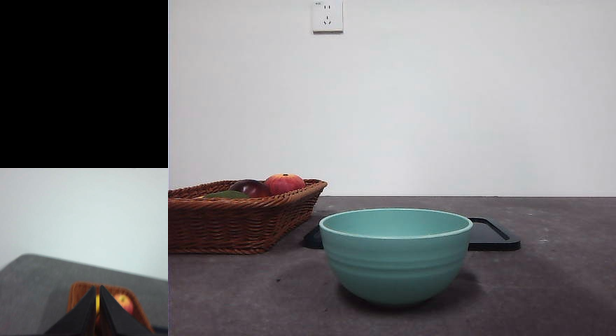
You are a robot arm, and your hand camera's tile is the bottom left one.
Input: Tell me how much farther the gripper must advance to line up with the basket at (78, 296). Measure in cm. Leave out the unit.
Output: 27.5
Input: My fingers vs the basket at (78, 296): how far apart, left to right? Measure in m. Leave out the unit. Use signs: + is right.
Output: -0.057
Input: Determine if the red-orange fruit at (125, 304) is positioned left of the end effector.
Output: no
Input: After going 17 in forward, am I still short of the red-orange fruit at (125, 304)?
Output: no
